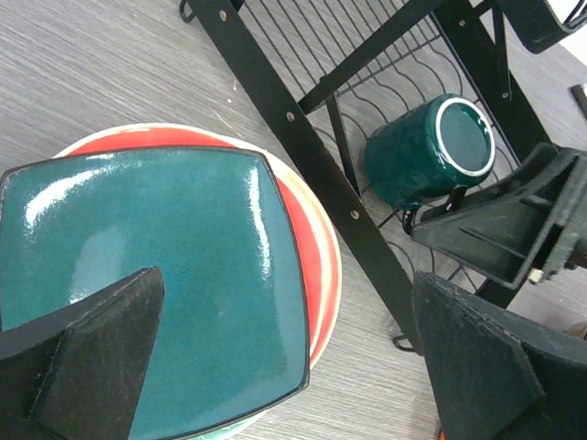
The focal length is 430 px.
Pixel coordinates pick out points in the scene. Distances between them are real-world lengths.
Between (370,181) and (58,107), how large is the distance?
273 mm

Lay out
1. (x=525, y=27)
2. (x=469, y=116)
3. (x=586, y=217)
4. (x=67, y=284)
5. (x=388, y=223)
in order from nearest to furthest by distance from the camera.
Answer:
(x=525, y=27) < (x=67, y=284) < (x=586, y=217) < (x=469, y=116) < (x=388, y=223)

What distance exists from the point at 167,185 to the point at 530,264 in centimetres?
25.4

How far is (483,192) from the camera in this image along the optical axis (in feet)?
1.196

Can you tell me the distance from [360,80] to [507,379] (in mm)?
404

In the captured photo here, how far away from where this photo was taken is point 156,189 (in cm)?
28.3

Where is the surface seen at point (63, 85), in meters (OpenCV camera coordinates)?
(-0.177, -0.104, 0.330)

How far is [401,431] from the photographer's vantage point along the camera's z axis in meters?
0.400

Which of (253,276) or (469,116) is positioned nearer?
(253,276)

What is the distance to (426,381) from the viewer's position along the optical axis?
0.425 m

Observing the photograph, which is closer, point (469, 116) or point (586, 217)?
point (586, 217)

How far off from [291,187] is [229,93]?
0.116 meters

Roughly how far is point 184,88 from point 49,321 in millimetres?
313

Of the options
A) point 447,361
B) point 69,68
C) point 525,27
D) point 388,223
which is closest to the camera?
point 447,361

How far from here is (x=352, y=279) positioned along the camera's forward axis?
41.1 centimetres

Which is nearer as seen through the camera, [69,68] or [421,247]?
[69,68]

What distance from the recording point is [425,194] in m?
0.382

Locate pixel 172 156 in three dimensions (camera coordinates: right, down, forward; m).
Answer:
(-0.081, -0.043, 0.291)

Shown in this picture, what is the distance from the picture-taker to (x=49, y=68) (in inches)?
12.91

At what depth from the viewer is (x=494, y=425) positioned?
0.089 meters

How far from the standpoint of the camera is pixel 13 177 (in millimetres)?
255

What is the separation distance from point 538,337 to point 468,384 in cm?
2.4

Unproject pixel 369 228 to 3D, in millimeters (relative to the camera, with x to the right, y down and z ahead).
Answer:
(62, 7, 350)
